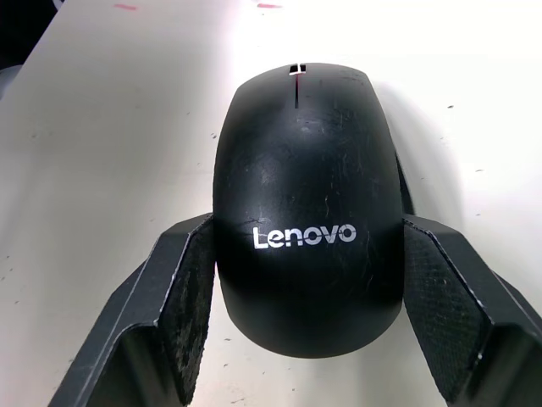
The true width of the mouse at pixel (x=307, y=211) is 5.3 centimetres.
